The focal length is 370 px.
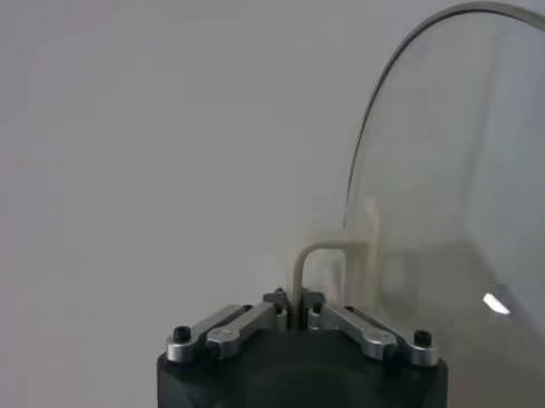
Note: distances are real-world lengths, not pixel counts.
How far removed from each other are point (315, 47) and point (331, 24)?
0.101 feet

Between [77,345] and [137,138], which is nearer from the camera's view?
[137,138]

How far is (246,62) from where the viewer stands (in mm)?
474

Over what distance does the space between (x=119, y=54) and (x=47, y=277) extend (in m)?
0.336

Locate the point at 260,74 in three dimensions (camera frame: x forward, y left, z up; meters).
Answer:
(0.481, 0.016, 0.170)

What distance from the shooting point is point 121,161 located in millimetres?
507

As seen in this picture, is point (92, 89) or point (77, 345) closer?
point (92, 89)

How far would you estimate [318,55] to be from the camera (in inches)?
18.18

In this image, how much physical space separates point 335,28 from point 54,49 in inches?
14.30

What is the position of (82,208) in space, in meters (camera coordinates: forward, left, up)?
(0.519, 0.268, -0.007)

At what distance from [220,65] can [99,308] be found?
39.4 cm

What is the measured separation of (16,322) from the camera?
0.554 meters

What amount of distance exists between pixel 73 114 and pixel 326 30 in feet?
1.155

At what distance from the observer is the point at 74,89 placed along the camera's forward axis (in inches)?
19.32

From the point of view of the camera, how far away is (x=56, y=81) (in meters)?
0.488

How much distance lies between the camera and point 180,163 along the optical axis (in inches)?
20.06

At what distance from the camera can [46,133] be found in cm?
49.9

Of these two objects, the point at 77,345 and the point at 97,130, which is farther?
the point at 77,345

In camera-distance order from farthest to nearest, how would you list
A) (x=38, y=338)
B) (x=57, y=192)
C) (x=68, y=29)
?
(x=38, y=338) > (x=57, y=192) > (x=68, y=29)

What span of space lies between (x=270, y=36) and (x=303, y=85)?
7.4 centimetres

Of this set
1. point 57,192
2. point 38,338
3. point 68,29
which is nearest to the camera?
point 68,29

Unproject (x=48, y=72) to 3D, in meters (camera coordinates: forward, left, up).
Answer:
(0.485, 0.297, 0.174)

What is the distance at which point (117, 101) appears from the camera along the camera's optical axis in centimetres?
49.4
